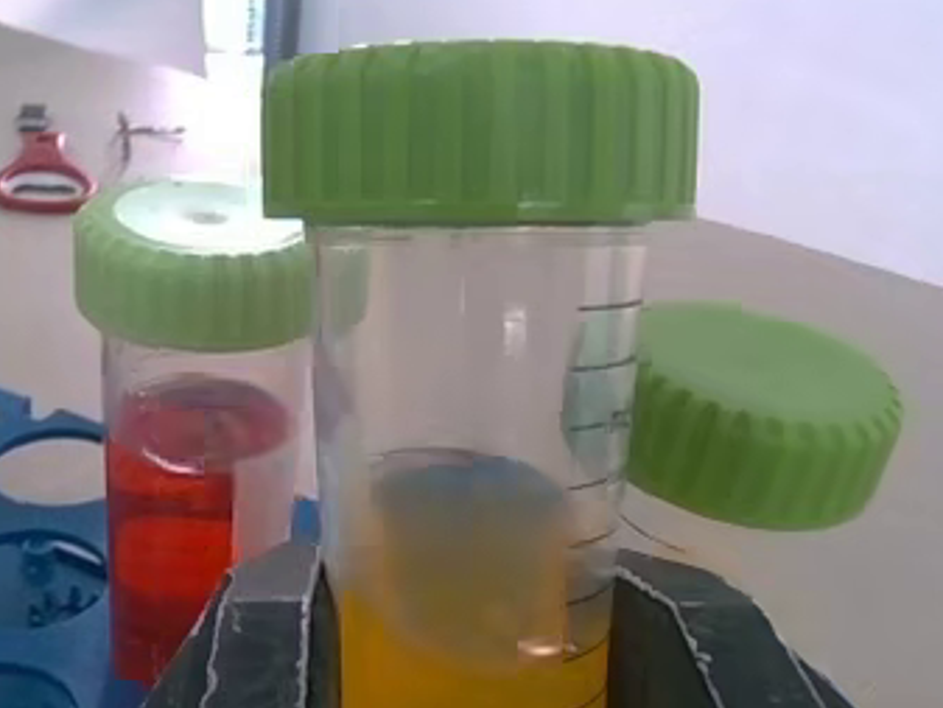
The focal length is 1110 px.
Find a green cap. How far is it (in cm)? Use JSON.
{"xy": [423, 132], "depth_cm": 7.2}
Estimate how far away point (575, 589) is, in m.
0.085
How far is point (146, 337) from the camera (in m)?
0.141
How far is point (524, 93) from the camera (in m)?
0.070
